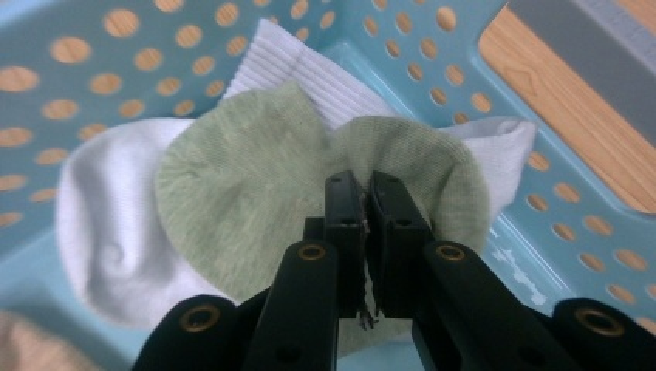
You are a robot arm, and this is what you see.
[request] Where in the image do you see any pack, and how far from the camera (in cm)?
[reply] Not in view
[request] Find the real distance, not the image one, between the point at <291, 113> and the green sock at <256, 178>. In cm, please.
[reply] 2.7 cm
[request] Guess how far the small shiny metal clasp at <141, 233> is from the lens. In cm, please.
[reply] Can't see any small shiny metal clasp
